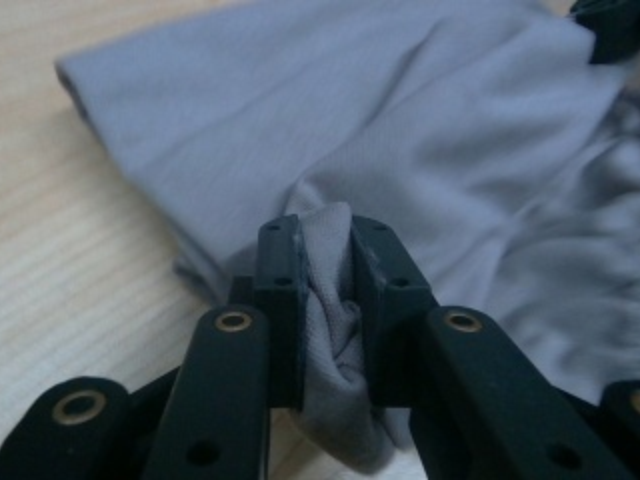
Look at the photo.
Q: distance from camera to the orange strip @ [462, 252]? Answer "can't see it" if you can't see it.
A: can't see it
